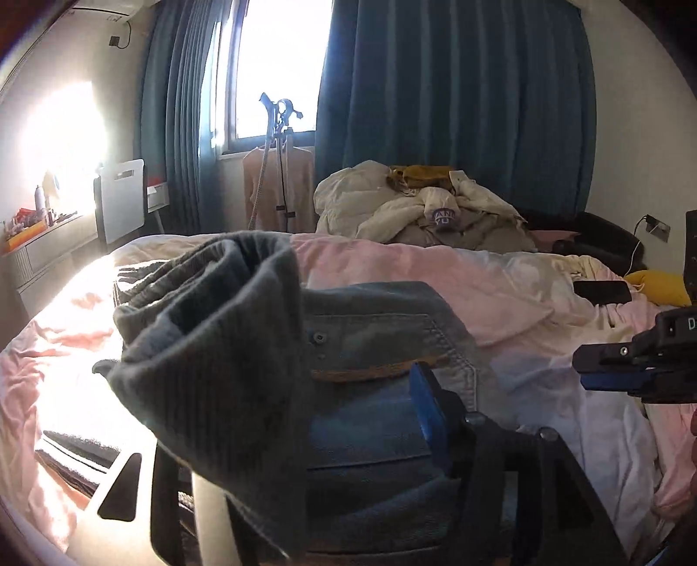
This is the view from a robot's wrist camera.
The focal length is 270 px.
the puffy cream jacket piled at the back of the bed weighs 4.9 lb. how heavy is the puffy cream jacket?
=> the puffy cream jacket weighs 4.9 lb.
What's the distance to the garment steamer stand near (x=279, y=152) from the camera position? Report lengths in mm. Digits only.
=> 1110
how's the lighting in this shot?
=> strong backlight from the window, with blown-out highlights
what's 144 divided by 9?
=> 144 divided by 9 is 16.
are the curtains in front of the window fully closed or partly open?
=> partly open
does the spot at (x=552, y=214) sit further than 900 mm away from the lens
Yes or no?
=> yes
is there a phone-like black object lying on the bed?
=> yes, a flat black object that looks like a phone is on the right side of the bed.
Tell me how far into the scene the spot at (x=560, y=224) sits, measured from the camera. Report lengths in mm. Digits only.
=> 1209
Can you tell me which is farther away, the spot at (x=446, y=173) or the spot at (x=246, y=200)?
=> spot at (x=246, y=200)
